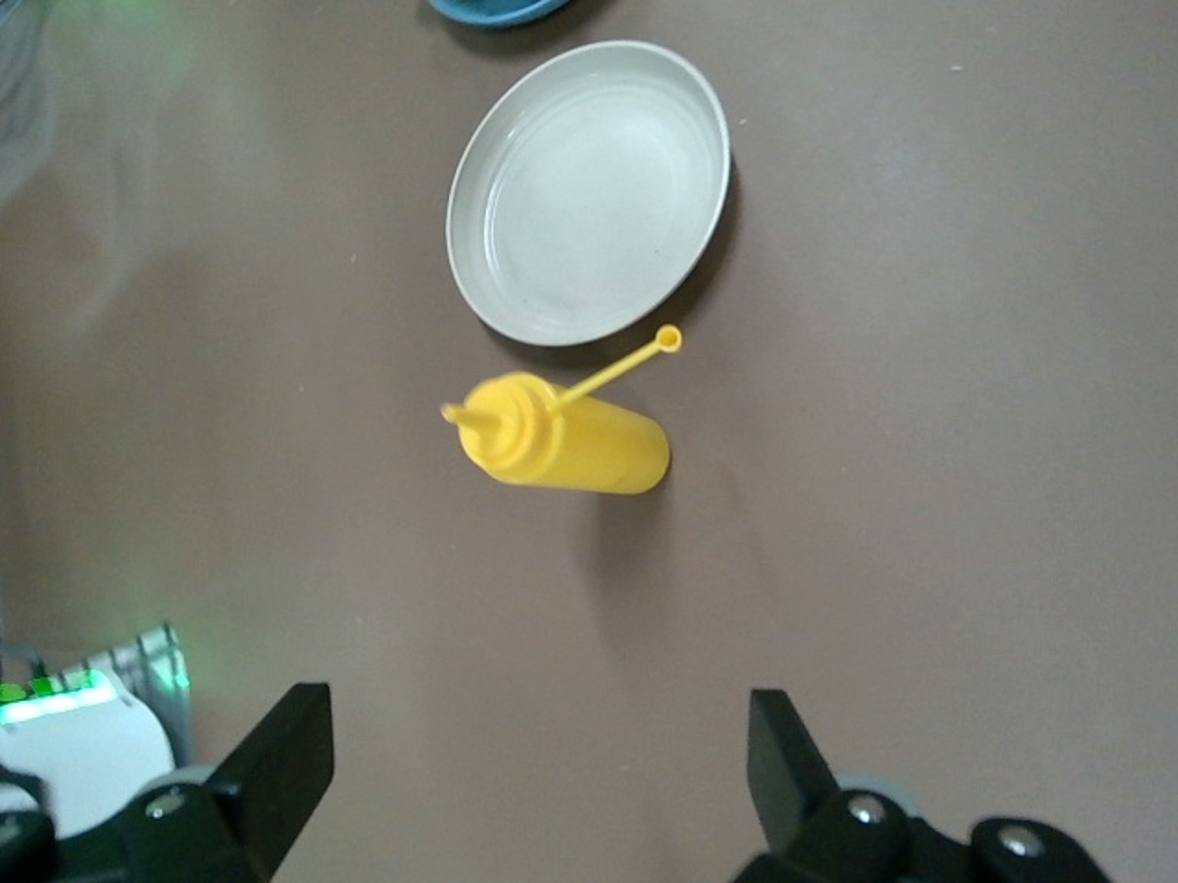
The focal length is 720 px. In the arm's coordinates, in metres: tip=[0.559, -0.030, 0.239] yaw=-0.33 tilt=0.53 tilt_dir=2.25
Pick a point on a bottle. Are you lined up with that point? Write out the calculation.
Bottle: pixel (562, 444)
Spot straight below the gripper: (773, 619)
Gap right in the image ≈ -0.054 m
Gap up in the image ≈ 0.080 m
Image right, in the arm's axes = (cos(yaw), sin(yaw)) = (cos(-0.33), sin(-0.33)) = (0.946, -0.324)
Image up, in the arm's axes = (-sin(yaw), cos(yaw)) = (0.324, 0.946)
Move = gap right · image right + gap up · image up = -0.054 · (0.946, -0.324) + 0.080 · (0.324, 0.946) = (-0.025, 0.093) m
New position = tip + move = (0.559, -0.030) + (-0.025, 0.093) = (0.534, 0.063) m
Length of the move = √((-0.025)² + 0.093²) = 0.096 m
Lined up (within 0.02 m)? 0.096 ≥ 0.02, so no
